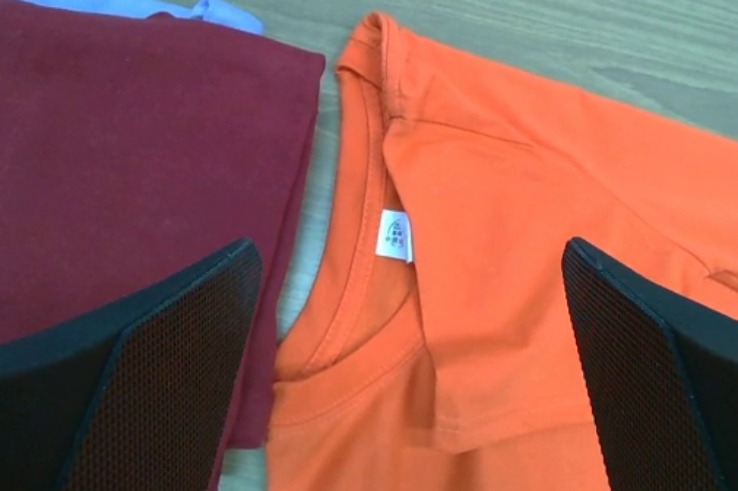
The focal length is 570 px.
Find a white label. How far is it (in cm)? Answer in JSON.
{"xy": [393, 243], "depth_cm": 31.1}
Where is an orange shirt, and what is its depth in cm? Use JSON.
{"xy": [433, 406], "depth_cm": 28.4}
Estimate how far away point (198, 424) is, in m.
0.11
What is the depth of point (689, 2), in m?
0.40
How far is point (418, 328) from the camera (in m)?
0.30
